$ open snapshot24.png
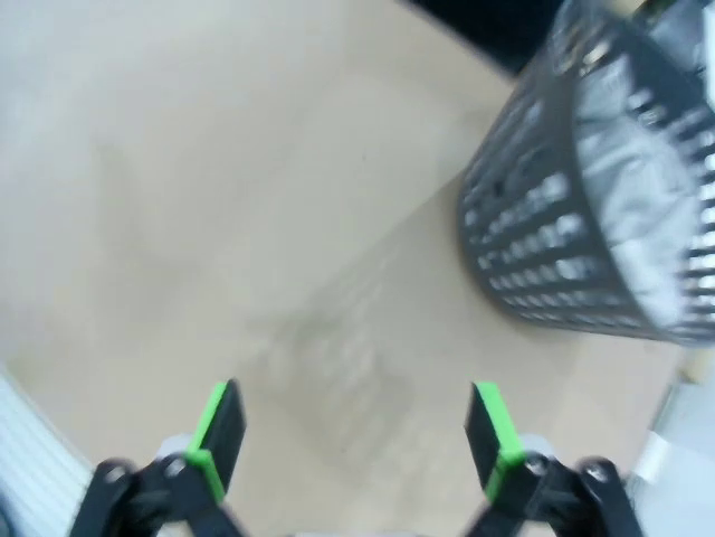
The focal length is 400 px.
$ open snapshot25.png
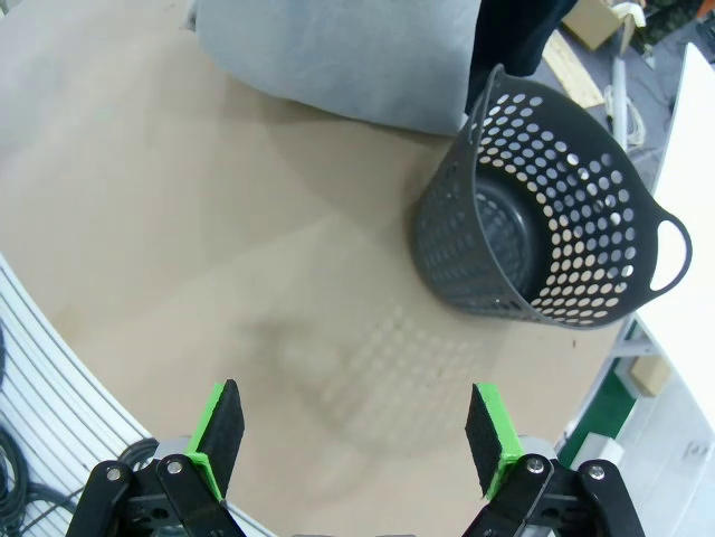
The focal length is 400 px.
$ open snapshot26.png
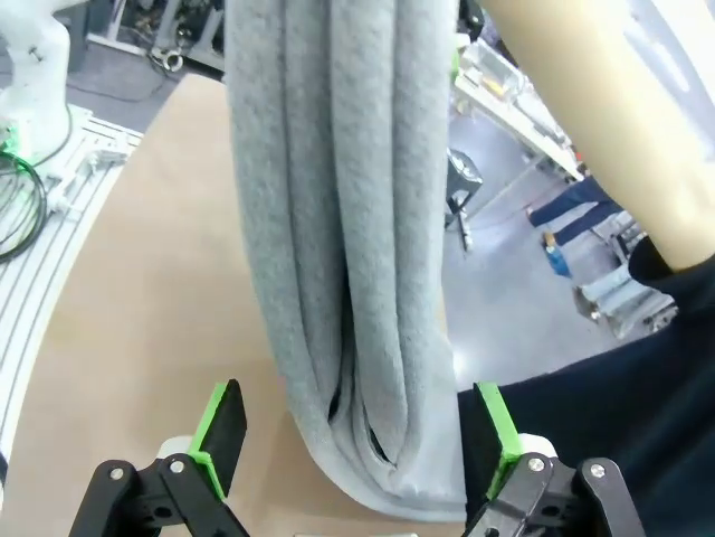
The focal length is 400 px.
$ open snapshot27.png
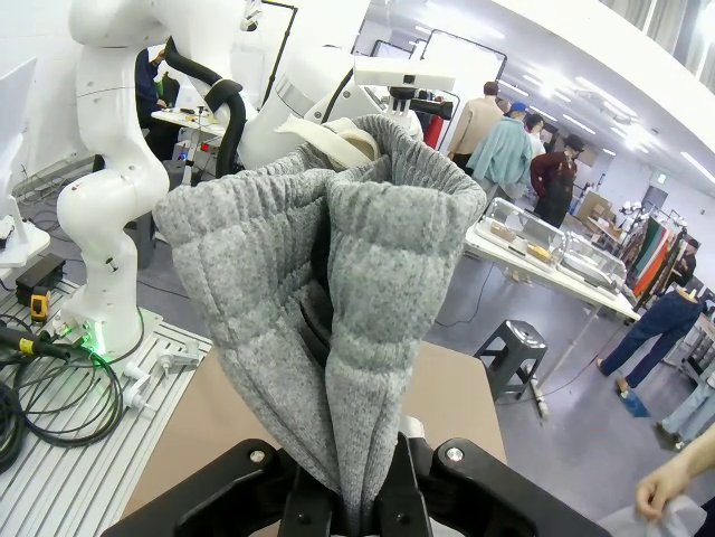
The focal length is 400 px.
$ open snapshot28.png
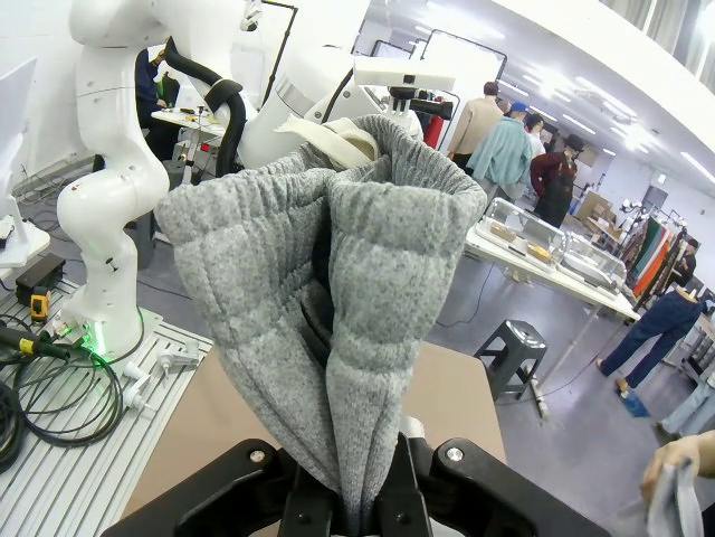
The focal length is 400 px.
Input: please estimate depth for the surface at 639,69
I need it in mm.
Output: About 2825 mm.
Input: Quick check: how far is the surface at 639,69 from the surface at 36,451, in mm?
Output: About 4629 mm.
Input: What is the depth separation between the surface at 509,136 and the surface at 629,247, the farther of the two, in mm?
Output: About 573 mm.
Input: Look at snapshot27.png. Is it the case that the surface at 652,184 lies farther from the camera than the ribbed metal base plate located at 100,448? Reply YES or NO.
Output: YES.
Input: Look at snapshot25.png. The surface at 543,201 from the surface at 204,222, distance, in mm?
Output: About 423 mm.
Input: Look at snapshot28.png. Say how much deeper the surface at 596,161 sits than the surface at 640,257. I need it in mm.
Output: About 1691 mm.
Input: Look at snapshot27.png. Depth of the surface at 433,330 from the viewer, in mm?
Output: About 2702 mm.
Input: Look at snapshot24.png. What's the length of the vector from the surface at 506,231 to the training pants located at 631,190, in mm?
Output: About 115 mm.
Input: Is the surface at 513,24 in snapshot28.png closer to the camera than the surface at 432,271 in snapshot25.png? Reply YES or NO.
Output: NO.
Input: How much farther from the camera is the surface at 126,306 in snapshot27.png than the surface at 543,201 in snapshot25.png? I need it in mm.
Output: 248 mm.
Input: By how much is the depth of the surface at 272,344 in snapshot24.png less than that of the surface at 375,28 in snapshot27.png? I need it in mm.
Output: 6424 mm.
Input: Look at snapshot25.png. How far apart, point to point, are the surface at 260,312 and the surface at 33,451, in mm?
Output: About 458 mm.
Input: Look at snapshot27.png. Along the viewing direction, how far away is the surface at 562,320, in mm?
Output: About 3635 mm.
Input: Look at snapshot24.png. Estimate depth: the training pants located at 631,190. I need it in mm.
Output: About 146 mm.
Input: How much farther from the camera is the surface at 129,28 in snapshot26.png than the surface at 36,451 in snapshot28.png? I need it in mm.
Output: 1385 mm.
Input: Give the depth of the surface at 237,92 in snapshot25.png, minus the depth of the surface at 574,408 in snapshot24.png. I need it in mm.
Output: 118 mm.
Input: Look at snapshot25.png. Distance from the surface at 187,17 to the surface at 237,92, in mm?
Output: About 173 mm.
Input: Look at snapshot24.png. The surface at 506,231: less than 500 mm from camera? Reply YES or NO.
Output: YES.
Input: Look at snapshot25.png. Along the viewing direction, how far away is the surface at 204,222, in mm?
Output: About 442 mm.
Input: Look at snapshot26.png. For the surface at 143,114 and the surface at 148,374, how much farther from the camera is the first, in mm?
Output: About 1314 mm.
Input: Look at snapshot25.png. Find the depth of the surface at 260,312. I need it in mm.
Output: About 442 mm.
